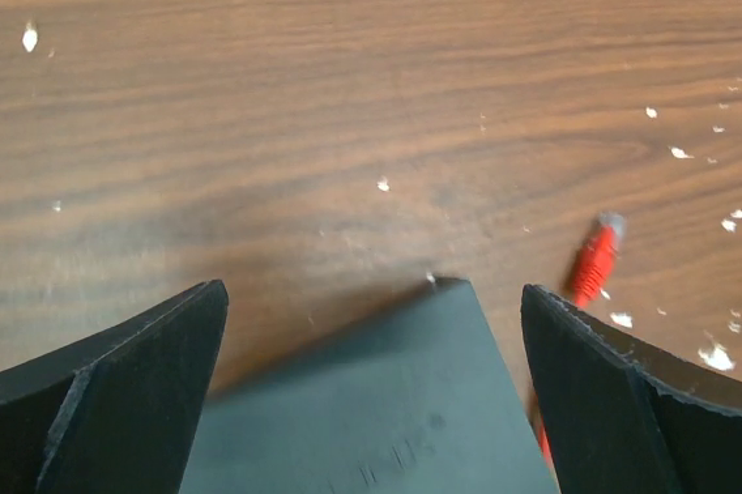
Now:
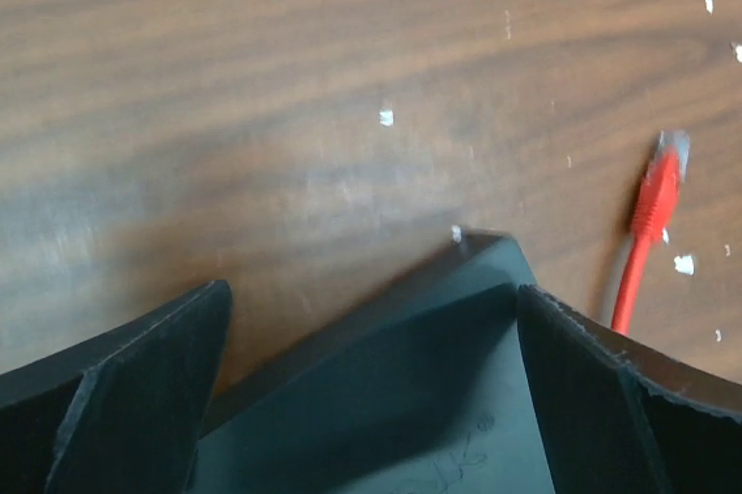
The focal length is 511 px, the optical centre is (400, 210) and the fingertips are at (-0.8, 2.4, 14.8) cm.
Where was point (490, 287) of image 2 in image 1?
[450, 320]
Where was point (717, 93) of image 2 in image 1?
[656, 184]
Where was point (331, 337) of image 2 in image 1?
[327, 344]
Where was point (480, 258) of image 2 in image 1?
[445, 296]
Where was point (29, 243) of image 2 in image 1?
[122, 259]
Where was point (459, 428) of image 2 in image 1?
[415, 424]
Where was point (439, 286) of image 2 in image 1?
[412, 314]
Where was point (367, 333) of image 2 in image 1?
[352, 339]
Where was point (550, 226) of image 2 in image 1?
[506, 279]
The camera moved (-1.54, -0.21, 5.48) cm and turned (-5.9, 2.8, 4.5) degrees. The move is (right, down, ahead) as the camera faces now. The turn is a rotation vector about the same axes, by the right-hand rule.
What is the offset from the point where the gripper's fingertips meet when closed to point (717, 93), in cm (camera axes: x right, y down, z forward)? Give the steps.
In image 1: (656, 184)
Lens distortion: small
Without the rotation = (656, 184) rotated by (5.9, -2.8, -4.5) degrees = (624, 113)
Parallax in x = 624 - 717 = -93 px
Pixels from centre = 624 - 400 = 224 px
Depth = (focal length * move right - pixels from centre * move ahead) / parallax = (511 * (-1.54) - 224 * 5.48) / (-93) = (-786.94 - 1227.52) / (-93) = -2014.46 / (-93) = 21.7 cm
Right of the camera ≈ 13.7 cm
Down from the camera ≈ -5.0 cm
Offset = (right, down, depth) - fingertips = (13.7, -5.0, 21.7) - (-0.8, 2.4, 14.8) = (14.5, -7.4, 6.9) cm
Would the fingertips close on that exact spot? no
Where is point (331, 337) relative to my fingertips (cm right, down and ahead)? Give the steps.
In image 1: (327, 344)
Lens distortion: small
Without the rotation = (327, 344) rotated by (5.9, -2.8, -4.5) degrees = (312, 296)
Parallax in y = 296 - 337 = -41 px
Pixels from centre = 296 - 210 = 86 px
Depth = (focal length * move down - pixels from centre * move ahead) / parallax = (511 * (-0.21) - 86 * 5.48) / (-41) = (-107.31 - 471.28) / (-41) = -578.59 / (-41) = 14.1 cm
Right of the camera = (x - centre x) * depth / focal length = (331 - 400) * 14.1 / 511 = -1.9 cm
Down from the camera = (y - centre y) * depth / focal length = (337 - 210) * 14.1 / 511 = 3.5 cm
Offset = (right, down, depth) - fingertips = (-1.9, 3.5, 14.1) - (-0.8, 2.4, 14.8) = (-1.1, 1.1, -0.7) cm
Would the fingertips close on that exact spot? yes
